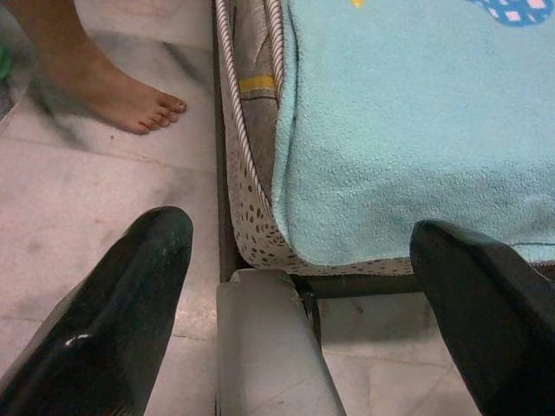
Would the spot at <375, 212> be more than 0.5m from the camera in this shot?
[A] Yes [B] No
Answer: [B] No
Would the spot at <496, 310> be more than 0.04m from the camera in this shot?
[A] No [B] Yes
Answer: [B] Yes
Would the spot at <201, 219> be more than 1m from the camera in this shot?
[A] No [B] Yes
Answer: [A] No
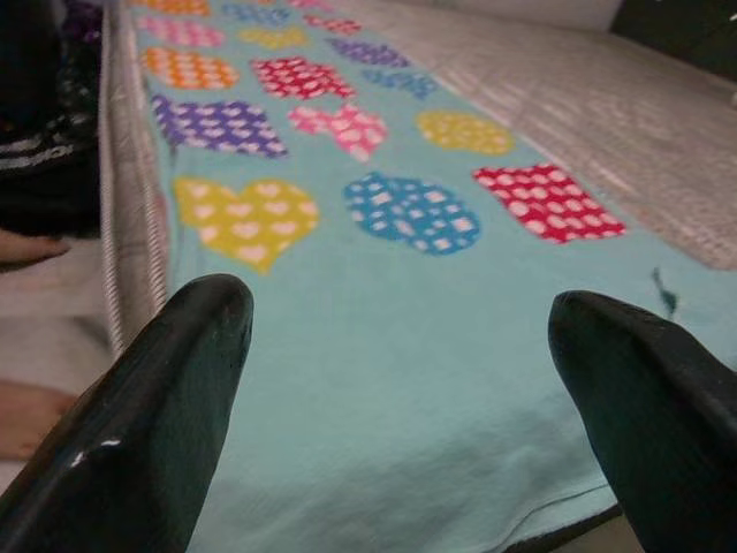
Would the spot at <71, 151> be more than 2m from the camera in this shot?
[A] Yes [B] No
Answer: [B] No
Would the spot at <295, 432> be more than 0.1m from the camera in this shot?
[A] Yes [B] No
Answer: [A] Yes
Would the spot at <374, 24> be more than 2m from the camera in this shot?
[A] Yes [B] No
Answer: [B] No
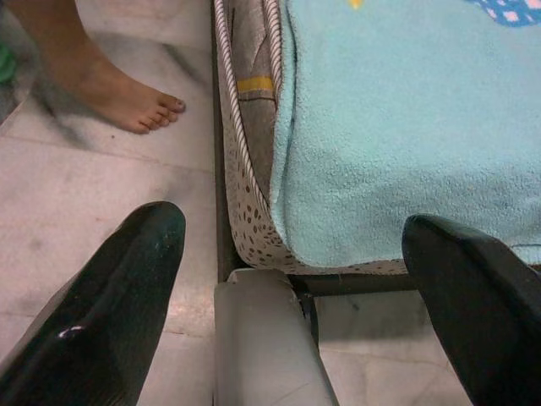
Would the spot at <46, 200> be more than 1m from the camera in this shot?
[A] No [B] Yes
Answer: [A] No
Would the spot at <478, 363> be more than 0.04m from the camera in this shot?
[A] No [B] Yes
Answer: [B] Yes
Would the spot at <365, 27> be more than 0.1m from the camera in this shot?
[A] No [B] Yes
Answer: [B] Yes
